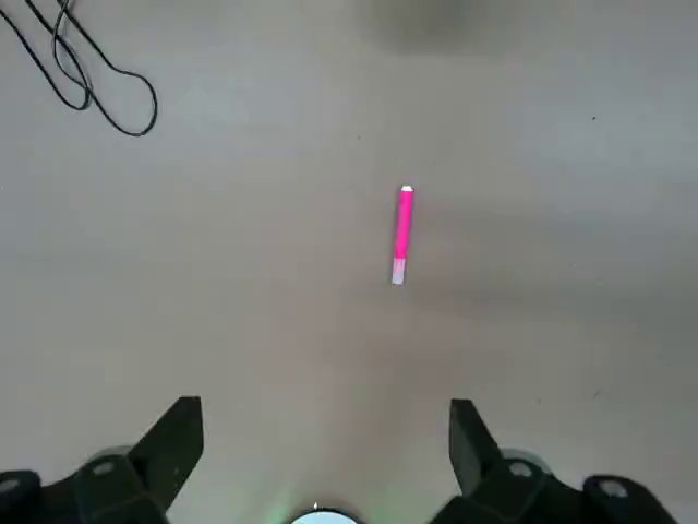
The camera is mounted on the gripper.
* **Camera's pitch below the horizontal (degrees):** 76°
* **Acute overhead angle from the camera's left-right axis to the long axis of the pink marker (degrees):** 86°
